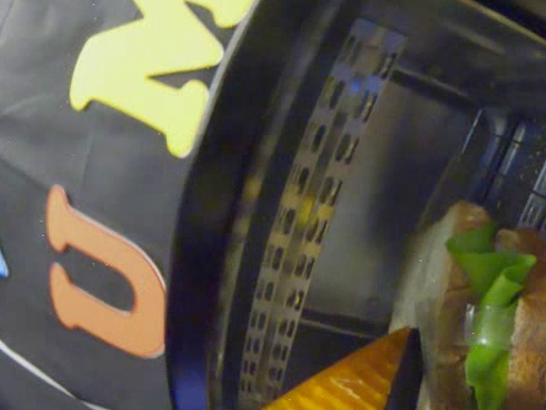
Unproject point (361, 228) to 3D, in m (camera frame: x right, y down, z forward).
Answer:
(0.098, 0.030, 0.427)

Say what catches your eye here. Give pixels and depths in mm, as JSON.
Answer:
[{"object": "electric oven", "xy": [458, 128], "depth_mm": 386}, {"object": "sandwich", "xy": [488, 324], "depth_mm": 102}]

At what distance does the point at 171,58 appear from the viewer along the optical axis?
56.6 cm

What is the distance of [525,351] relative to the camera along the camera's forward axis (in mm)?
92

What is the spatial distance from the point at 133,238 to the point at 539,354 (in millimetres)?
678

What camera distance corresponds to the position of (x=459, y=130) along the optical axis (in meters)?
0.39

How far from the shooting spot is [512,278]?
0.329ft

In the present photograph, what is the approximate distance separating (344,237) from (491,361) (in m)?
0.33

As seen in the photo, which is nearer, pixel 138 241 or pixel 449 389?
pixel 449 389

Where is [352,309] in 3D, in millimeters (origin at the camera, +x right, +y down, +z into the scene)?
(80, 131, 415)

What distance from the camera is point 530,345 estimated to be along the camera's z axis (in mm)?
92

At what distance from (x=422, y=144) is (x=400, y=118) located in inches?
1.62

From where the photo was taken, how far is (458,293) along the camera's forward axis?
110mm

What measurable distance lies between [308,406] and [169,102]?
572mm

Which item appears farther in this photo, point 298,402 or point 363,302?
point 363,302

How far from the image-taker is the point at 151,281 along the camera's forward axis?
27.41 inches

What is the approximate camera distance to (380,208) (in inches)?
16.68
